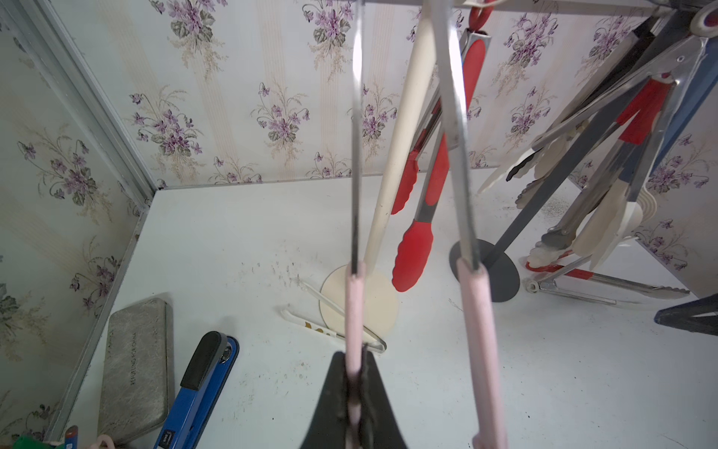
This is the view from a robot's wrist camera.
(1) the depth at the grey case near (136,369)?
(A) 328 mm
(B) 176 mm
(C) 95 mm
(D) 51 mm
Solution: (A)
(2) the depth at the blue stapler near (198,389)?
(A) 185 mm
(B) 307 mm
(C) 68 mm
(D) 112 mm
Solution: (B)
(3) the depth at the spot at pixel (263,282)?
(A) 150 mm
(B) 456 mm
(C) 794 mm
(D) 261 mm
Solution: (B)
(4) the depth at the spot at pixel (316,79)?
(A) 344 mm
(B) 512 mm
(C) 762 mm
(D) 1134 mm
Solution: (B)
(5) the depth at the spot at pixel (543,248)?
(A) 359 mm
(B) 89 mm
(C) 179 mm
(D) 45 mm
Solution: (A)
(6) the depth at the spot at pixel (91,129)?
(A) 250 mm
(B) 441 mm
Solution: (B)
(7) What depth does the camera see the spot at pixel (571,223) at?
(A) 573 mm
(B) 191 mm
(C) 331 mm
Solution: (C)
